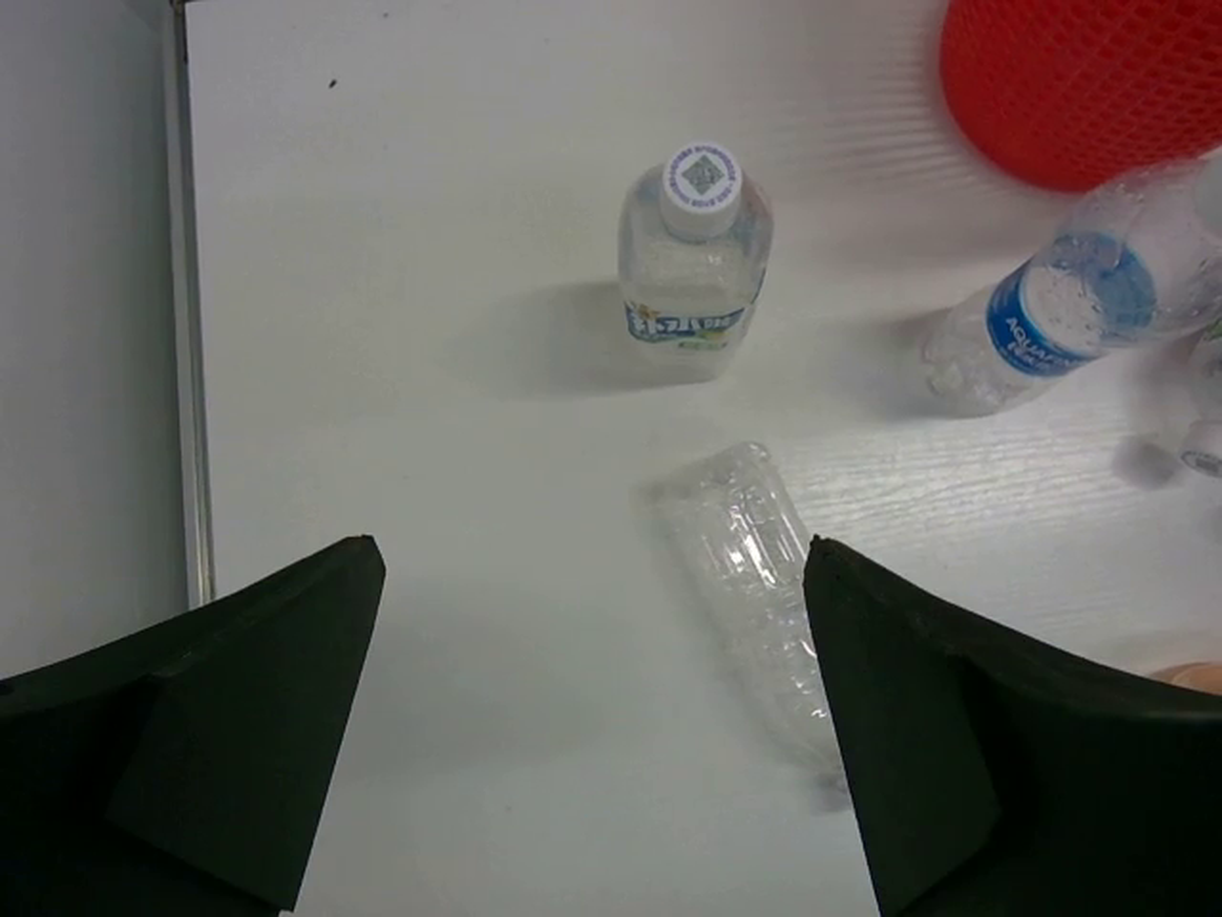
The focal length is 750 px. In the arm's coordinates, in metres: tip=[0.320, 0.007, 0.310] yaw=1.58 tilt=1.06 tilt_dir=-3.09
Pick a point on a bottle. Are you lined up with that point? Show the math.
Bottle: pixel (697, 218)
Spot straight below the gripper: (645, 585)
Error right in the image ~ 0.029 m
Error up in the image ~ 0.126 m
Image right, in the arm's axes = (cos(yaw), sin(yaw)) = (cos(1.58), sin(1.58)) = (-0.009, 1.000)
Image up, in the arm's axes = (-sin(yaw), cos(yaw)) = (-1.000, -0.009)
Move = error right * image right + error up * image up = 0.029 * (-0.009, 1.000) + 0.126 * (-1.000, -0.009) = (-0.126, 0.028) m
New position = tip + move = (0.320, 0.007) + (-0.126, 0.028) = (0.194, 0.035) m
Distance to move = sqrt((-0.126)**2 + 0.028**2) = 0.129 m
Lined up (within 0.02 m)? 0.129 >= 0.02, so no
